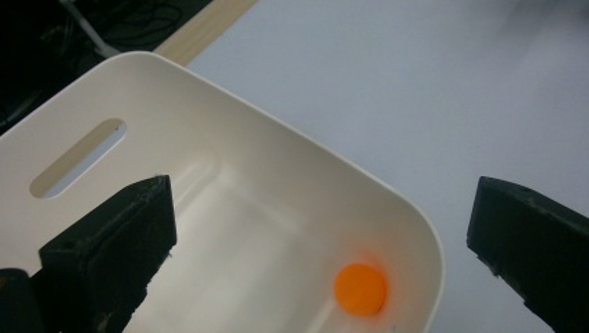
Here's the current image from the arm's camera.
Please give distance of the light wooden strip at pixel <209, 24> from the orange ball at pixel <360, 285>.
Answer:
about 458 mm
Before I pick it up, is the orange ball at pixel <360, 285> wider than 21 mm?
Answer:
yes
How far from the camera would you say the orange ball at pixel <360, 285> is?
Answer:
about 246 mm
